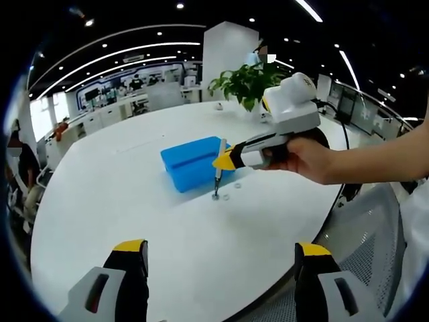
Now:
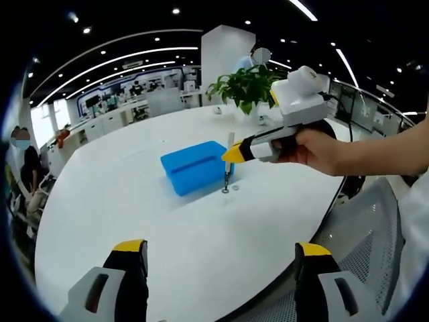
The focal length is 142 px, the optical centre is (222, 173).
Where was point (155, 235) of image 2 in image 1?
[155, 232]
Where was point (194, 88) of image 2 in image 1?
[195, 84]
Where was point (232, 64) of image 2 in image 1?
[235, 60]
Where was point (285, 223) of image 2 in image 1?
[288, 222]
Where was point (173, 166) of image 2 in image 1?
[173, 161]
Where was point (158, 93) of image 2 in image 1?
[158, 88]
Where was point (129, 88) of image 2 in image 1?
[129, 82]
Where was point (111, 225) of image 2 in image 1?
[108, 221]
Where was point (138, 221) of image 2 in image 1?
[136, 218]
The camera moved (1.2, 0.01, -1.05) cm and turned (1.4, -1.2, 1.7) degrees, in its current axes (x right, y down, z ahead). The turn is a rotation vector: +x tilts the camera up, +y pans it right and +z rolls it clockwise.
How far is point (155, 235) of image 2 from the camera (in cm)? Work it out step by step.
In image 1: (155, 232)
Lens distortion: too large to triangulate
Estimated depth ~ 22.7 cm
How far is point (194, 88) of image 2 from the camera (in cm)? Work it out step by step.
In image 1: (195, 84)
Lens distortion: too large to triangulate
Estimated depth ~ 292.4 cm
